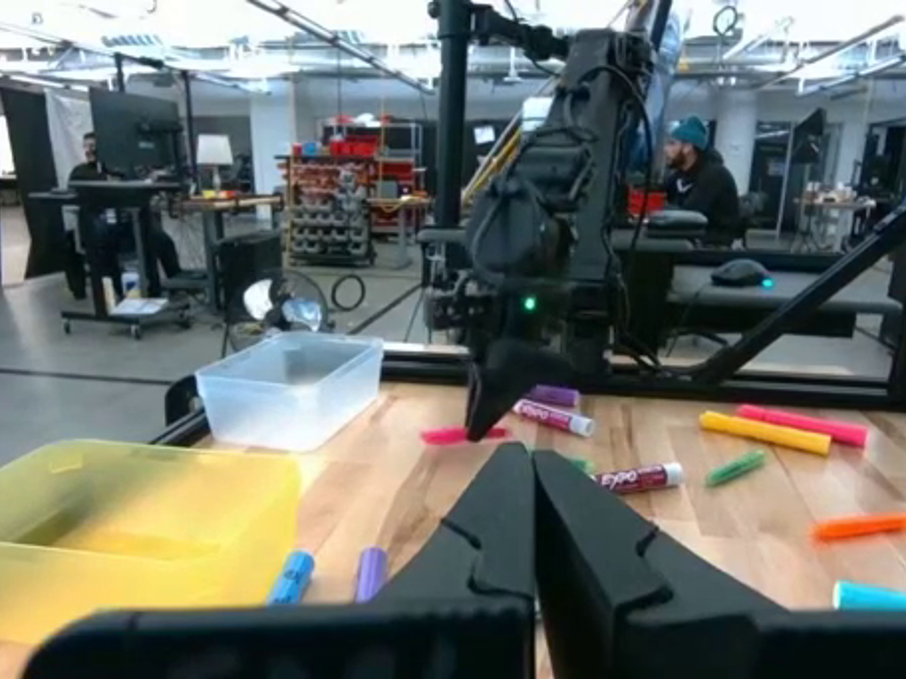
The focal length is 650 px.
How far in front of the end effector tip, along its axis, is the orange marker @ (867, 525)? A rough figure will do.

23 centimetres.

How far does the hand have to reach forward to get level with the blue marker @ (299, 566)? A rough figure will do.

20 centimetres.

What lateral and vertical jog brings the TCP onto the line toward the red marker @ (664, 475)? A rough figure will do.

Right: 11 centimetres, down: 16 centimetres.

How far is the orange marker @ (867, 525) from the tool's pointing line, up or down, in the wrist camera image? A rough figure will do.

Down: 17 centimetres.

how much further does the gripper need to advance to be level with the red marker @ (664, 475)
A rough figure will do.

28 centimetres.

What 3D move, in the hand's own frame, puts the fingertips on the yellow bin @ (24, 564)? A rough figure will do.

Left: 23 centimetres, down: 14 centimetres, forward: 16 centimetres.

how far from the yellow marker @ (779, 435) are the gripper tips right now
A rough figure will do.

43 centimetres.

By how much, and which way, is the orange marker @ (867, 525) off to the side of the gripper? A rough figure will do.

Right: 22 centimetres.

